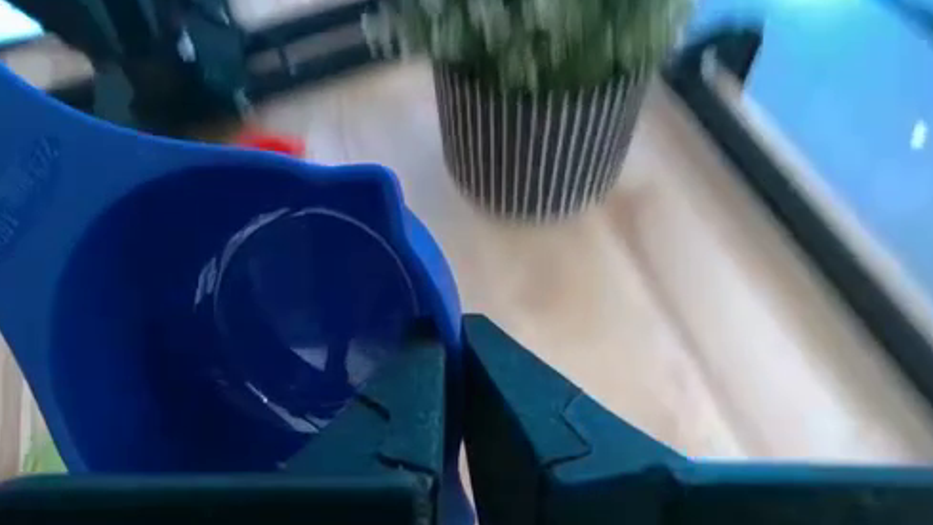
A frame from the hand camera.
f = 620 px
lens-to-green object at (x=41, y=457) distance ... 15 inches
